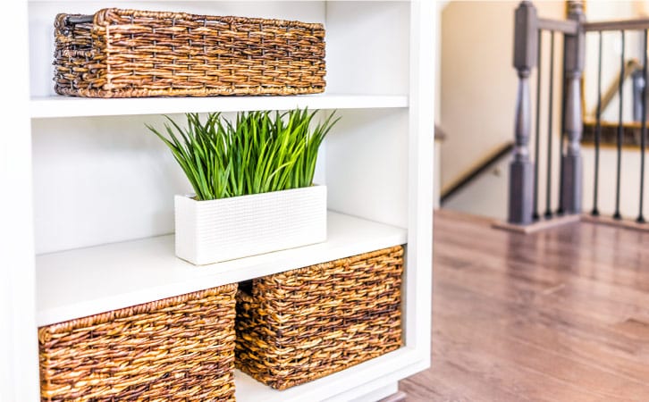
### Given 1 metre, is the artificial grass plant at (x=247, y=151) nearer the camera than that? (Y/N)
N

### Given 0.8 metres, is the wicker basket at (x=185, y=56) nearer the camera than that? (Y/N)
N

### Given 0.7 metres, is the white shelf at (x=201, y=104) nearer the camera than that? (Y/N)
N

### Given 0.91 metres, is the textured white pot nearer the camera than that? (Y/N)
N

### Given 5 metres, is the spot at pixel (x=410, y=337) nearer the camera than that? (Y/N)
Y

### Given 1 metre, is the spot at pixel (x=334, y=17) nearer the camera than that? (Y/N)
N

### What's the distance from my viewpoint to the spot at pixel (x=346, y=331)?
1.93 metres

